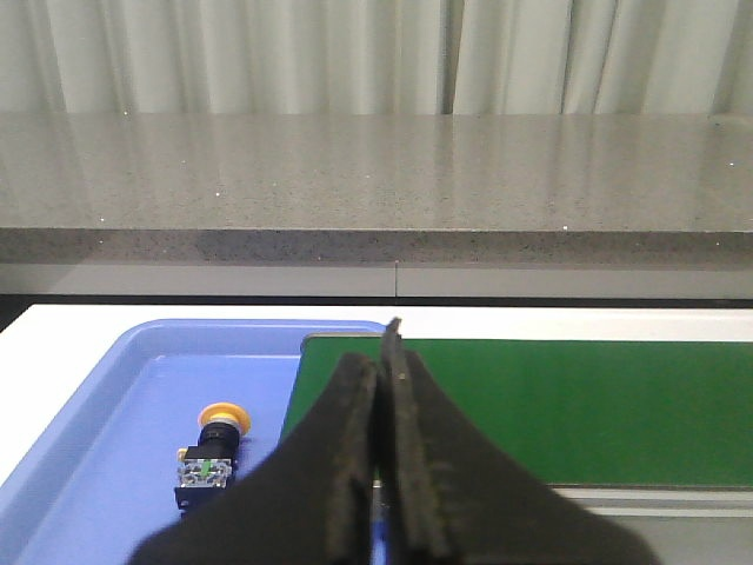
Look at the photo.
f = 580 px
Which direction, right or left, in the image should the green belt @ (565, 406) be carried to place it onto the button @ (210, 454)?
Left.

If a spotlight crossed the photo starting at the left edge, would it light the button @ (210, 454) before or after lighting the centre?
Before.

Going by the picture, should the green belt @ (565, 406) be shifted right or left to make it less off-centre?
Left.

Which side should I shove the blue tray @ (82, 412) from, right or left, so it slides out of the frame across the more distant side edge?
Left.

